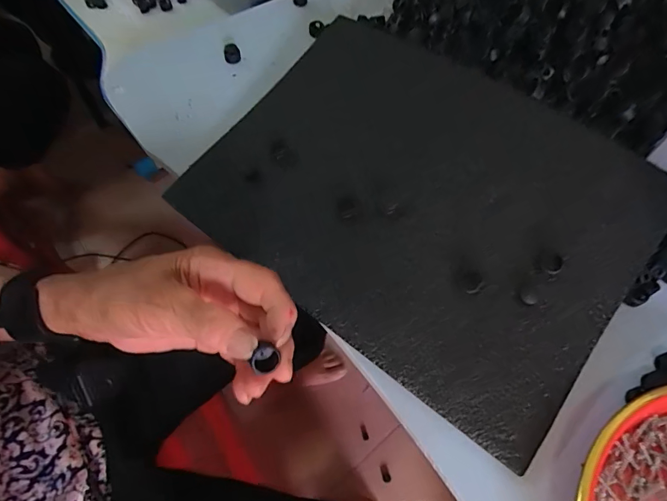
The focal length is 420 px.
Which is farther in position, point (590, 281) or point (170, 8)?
point (170, 8)

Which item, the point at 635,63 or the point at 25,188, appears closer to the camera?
the point at 635,63

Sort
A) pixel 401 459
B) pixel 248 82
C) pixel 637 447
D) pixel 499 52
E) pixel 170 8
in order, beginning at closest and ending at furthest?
pixel 637 447, pixel 499 52, pixel 248 82, pixel 170 8, pixel 401 459

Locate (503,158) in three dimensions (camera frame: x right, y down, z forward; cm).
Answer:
(13.5, -7.3, 33.3)

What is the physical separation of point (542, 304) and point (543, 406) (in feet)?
0.22

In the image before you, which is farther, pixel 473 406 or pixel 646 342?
pixel 646 342

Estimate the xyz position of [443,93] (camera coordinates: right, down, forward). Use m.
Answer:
(0.092, -0.131, 0.349)

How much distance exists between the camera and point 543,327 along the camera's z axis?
0.951ft

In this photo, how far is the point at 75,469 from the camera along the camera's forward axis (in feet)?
0.99

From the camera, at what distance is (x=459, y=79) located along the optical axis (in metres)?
0.35

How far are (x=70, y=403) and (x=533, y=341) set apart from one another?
1.224ft

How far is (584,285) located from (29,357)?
17.97 inches

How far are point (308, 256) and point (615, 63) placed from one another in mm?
295

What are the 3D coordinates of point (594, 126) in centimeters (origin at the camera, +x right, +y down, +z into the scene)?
(21.1, -10.1, 33.9)

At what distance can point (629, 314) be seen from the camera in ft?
1.05

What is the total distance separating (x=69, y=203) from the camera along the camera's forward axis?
3.464ft

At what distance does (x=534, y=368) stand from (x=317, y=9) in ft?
1.47

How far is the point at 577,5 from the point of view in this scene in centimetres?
36.1

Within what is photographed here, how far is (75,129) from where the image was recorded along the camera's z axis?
114.7 cm

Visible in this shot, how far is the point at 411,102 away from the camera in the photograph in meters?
0.35

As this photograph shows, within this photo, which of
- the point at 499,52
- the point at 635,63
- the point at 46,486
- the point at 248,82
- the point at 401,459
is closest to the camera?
the point at 46,486

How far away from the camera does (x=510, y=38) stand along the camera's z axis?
0.38 m

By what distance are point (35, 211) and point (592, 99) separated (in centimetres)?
114.6
